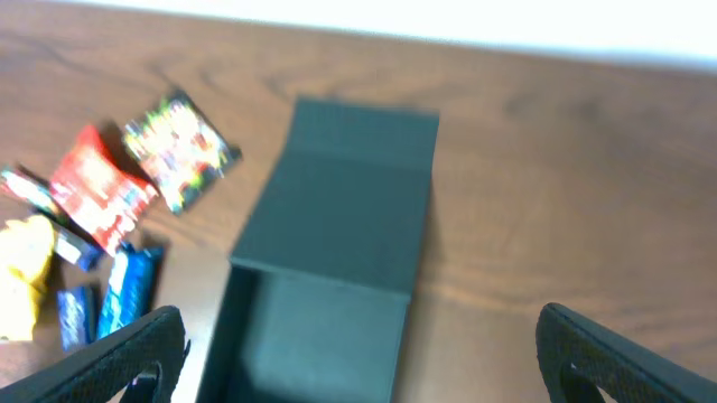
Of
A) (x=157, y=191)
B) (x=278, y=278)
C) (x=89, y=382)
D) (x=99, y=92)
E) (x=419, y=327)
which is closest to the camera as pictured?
(x=89, y=382)

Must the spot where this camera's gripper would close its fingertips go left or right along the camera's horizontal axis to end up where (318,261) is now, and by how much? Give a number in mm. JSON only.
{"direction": "left", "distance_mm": 39}

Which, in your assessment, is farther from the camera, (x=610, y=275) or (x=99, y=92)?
(x=99, y=92)

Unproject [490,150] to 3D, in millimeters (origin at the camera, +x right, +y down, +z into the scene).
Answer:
(174, -63, 468)

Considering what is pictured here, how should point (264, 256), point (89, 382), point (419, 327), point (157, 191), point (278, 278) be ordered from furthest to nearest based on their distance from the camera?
point (157, 191) > point (278, 278) > point (419, 327) > point (264, 256) > point (89, 382)

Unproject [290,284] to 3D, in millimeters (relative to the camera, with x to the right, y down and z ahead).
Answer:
(-82, 108, 461)

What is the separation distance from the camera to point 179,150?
0.503m

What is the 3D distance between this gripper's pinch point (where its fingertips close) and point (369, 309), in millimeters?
362

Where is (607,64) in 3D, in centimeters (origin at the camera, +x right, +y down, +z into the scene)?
(33.3, -17.9, 47.5)

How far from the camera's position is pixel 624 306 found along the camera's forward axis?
0.410m

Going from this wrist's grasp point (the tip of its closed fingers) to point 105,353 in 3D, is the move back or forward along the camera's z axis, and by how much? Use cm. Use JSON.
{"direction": "back", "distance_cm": 2.7}

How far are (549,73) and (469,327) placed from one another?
347mm

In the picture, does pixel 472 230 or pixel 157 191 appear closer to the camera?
pixel 472 230

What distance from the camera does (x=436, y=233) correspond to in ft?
1.490

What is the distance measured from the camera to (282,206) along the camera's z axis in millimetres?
438

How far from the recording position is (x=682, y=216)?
42.3cm

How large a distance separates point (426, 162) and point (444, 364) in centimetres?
24.5

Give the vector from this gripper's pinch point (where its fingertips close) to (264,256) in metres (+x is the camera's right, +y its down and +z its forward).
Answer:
(-0.098, 0.028, 0.301)

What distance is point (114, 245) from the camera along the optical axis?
1.621 feet

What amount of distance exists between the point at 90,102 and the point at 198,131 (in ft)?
0.678

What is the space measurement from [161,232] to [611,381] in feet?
1.754

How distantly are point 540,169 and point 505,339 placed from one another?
0.212 metres

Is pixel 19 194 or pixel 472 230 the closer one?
pixel 472 230

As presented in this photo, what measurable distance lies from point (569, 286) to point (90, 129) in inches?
26.19

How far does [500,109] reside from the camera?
18.84 inches

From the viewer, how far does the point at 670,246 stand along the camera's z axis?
0.418m

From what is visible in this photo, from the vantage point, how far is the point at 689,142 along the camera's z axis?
1.444 feet
